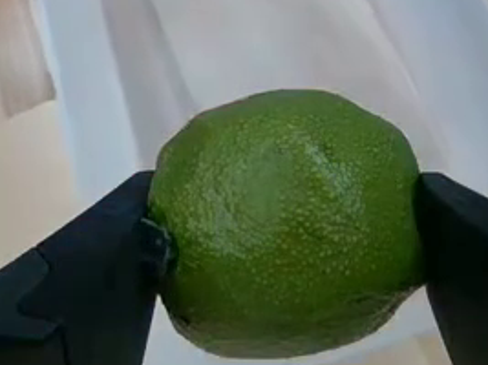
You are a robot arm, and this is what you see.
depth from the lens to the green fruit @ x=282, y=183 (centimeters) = 8.8
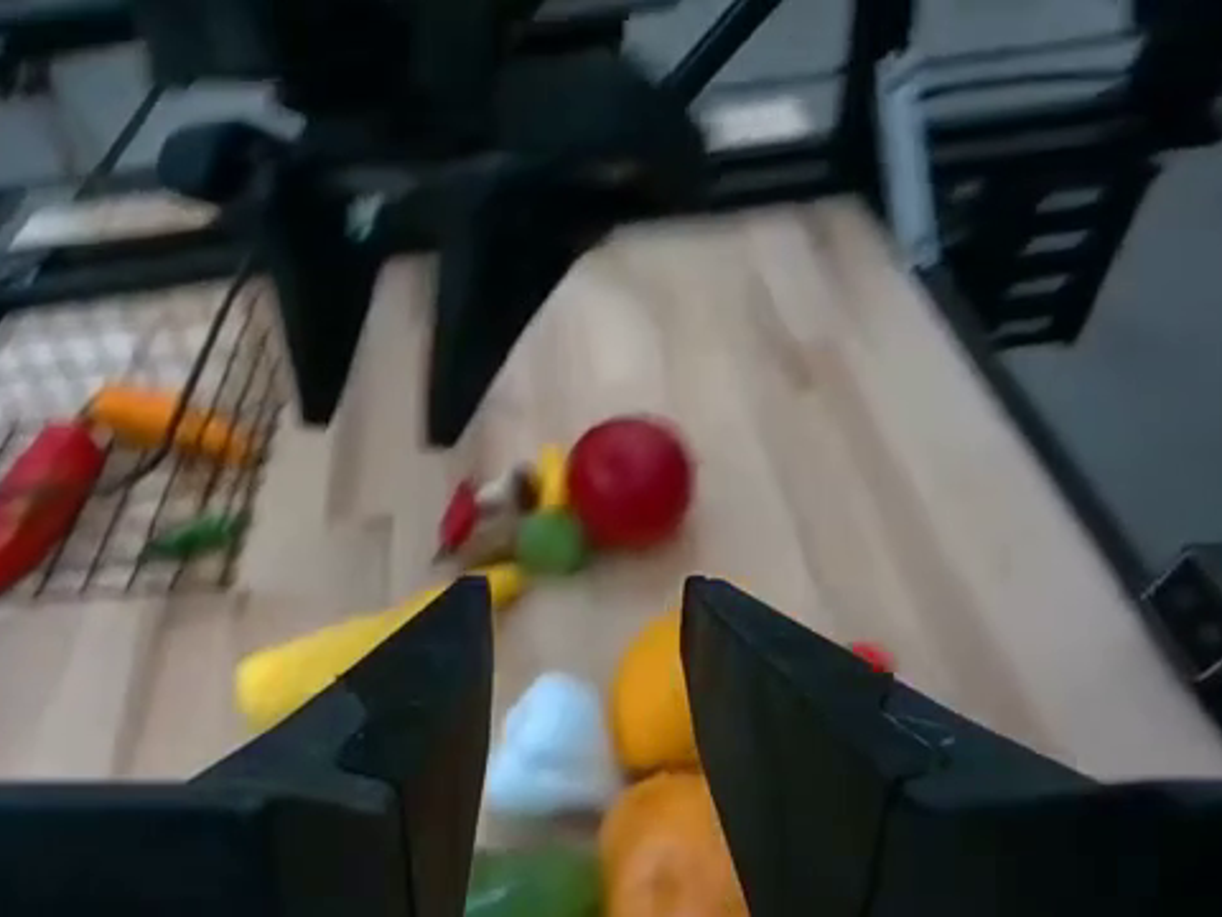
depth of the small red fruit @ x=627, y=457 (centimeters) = 41.9
